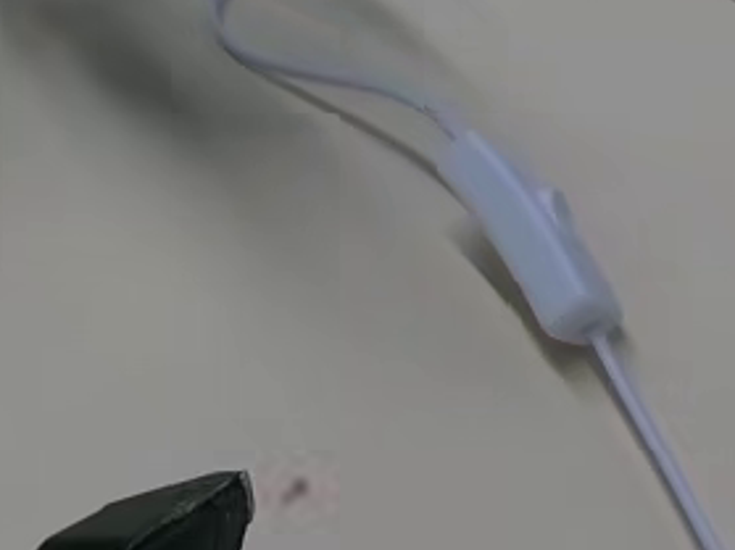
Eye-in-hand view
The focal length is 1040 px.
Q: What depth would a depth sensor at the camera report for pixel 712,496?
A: Pixel 712,496 sits about 21.6 cm away.
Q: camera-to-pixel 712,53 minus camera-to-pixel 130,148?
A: Pixel 712,53 is farther by 4.6 cm.
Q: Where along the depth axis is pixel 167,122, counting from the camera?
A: I'd estimate 30.9 cm.
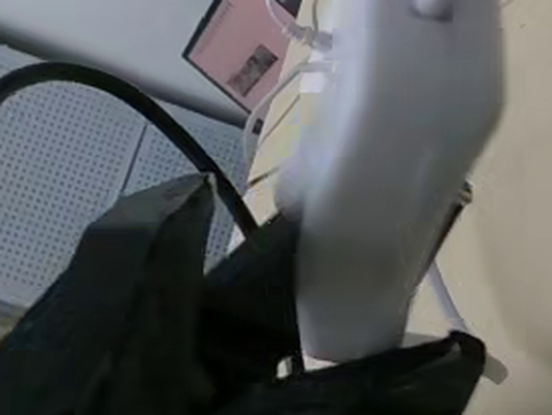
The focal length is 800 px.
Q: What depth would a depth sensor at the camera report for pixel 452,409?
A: Pixel 452,409 sits about 9.5 cm away.
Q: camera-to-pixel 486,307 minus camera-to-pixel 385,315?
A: Pixel 486,307 is farther by 18.6 cm.
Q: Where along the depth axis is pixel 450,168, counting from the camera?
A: I'd estimate 8.0 cm.
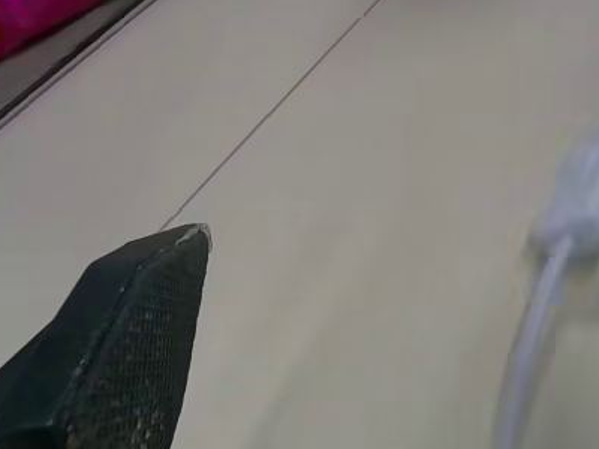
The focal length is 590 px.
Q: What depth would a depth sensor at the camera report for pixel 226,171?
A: Pixel 226,171 sits about 26.6 cm away.
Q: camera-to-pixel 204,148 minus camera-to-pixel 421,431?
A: Pixel 204,148 is farther by 11.5 cm.
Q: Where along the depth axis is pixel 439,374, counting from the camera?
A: I'd estimate 17.5 cm.
